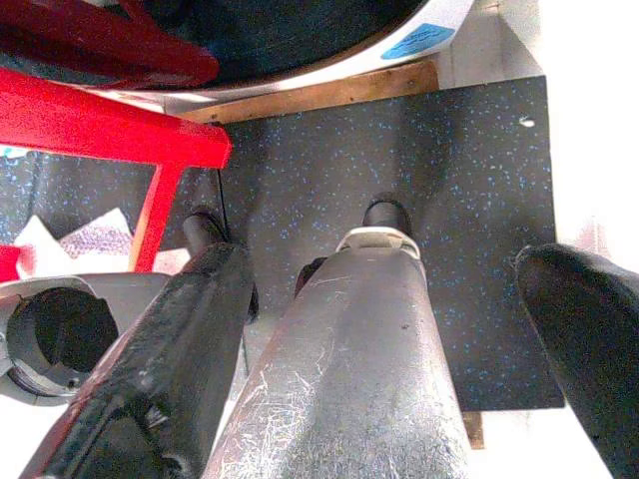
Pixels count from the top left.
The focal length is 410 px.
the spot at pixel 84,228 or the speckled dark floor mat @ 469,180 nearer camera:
speckled dark floor mat @ 469,180
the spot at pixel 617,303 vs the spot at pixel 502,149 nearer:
spot at pixel 617,303
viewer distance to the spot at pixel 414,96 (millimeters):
563
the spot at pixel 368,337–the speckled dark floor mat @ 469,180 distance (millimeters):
496
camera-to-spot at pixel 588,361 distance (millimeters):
74
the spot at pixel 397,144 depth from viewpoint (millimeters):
574
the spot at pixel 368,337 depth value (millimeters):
122
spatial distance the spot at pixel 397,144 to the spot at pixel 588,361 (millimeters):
527
